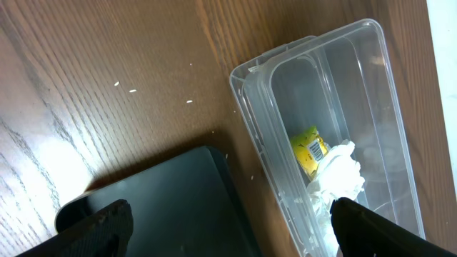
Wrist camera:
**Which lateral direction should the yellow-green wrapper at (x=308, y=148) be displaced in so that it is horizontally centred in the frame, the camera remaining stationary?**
left

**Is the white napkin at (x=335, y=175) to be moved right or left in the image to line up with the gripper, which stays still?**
left

